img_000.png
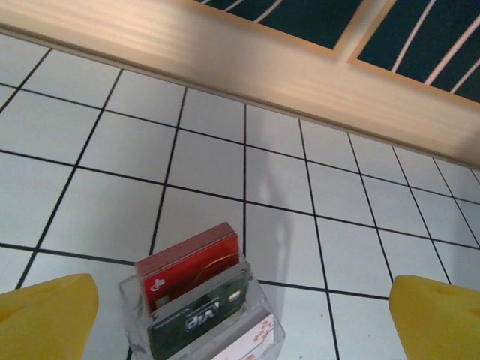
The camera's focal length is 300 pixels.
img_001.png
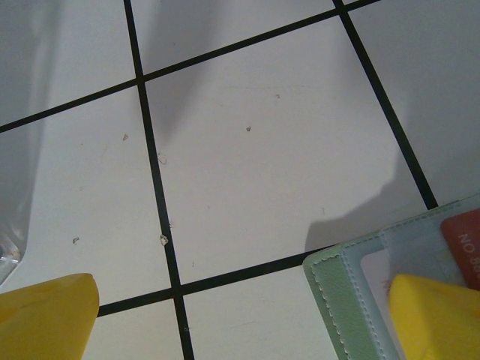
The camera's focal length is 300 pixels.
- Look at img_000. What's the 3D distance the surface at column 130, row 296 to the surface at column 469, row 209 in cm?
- about 58.4 centimetres
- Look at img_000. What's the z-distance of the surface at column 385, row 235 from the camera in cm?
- about 41.8 centimetres
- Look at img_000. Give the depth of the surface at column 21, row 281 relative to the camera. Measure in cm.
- about 24.8 centimetres
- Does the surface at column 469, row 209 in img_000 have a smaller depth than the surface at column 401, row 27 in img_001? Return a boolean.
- false
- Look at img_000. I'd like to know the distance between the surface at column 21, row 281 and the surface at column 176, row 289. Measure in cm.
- about 13.7 centimetres
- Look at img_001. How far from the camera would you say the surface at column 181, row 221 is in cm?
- about 12.2 centimetres
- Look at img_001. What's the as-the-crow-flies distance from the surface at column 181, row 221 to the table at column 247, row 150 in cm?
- about 4.0 centimetres
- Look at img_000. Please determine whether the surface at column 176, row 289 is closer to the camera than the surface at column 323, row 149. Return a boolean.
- true
